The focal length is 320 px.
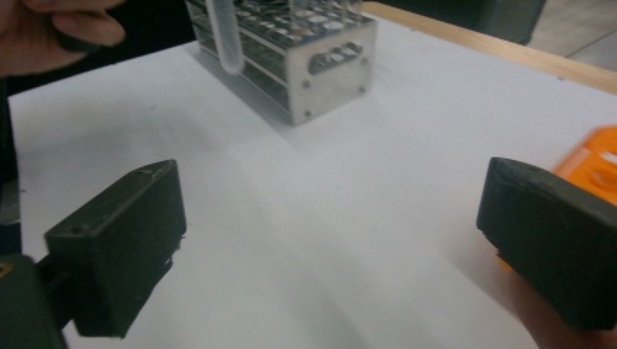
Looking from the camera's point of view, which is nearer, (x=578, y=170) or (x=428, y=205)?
(x=578, y=170)

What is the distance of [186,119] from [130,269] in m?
0.28

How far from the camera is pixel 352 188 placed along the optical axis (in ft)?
0.80

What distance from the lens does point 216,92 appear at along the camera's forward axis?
36.1cm

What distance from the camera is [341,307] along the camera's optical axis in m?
0.18

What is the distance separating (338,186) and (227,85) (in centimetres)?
20.5

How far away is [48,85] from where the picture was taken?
40.1 cm

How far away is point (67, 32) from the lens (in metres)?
0.21

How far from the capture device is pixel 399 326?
170 millimetres

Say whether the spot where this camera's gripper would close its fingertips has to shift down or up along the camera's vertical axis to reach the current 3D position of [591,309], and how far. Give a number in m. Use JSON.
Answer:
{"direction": "down", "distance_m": 0.020}

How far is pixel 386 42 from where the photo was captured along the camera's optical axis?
42.8cm

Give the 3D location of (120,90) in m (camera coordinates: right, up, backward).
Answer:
(-0.224, 0.100, -0.375)

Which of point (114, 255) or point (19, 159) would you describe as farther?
point (19, 159)

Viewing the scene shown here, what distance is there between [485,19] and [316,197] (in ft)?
5.12

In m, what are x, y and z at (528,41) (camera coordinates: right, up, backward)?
(1.258, 0.756, -1.786)

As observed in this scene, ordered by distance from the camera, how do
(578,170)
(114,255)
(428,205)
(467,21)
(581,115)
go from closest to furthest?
(114,255) → (578,170) → (428,205) → (581,115) → (467,21)

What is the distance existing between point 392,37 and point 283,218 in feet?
1.10

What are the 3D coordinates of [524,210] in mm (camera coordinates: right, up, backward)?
(50, -8, -73)

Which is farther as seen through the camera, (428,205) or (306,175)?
(306,175)

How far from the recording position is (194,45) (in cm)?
45.8

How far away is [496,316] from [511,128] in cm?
18.2

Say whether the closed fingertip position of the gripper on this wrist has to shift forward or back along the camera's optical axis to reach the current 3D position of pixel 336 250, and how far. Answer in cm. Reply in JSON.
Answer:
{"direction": "forward", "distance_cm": 9.3}

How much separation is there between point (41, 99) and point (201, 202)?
28.9cm

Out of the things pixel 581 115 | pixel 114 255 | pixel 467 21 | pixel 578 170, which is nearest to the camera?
pixel 114 255

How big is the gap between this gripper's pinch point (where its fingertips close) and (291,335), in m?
0.10

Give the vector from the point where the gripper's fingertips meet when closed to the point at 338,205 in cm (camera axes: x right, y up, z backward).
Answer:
(1.3, -1.7, -12.0)

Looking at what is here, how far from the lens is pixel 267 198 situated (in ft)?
0.80
